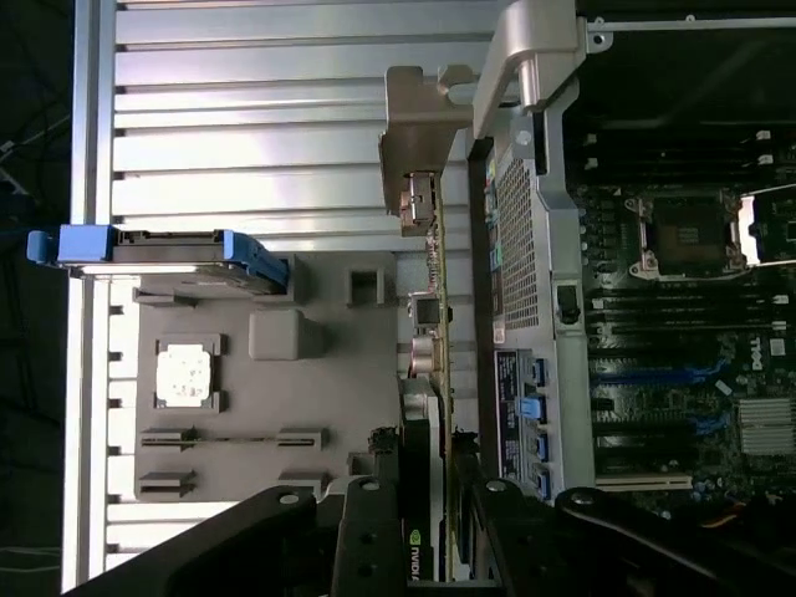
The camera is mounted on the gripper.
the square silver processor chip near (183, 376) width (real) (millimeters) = 44
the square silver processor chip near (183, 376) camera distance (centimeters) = 39
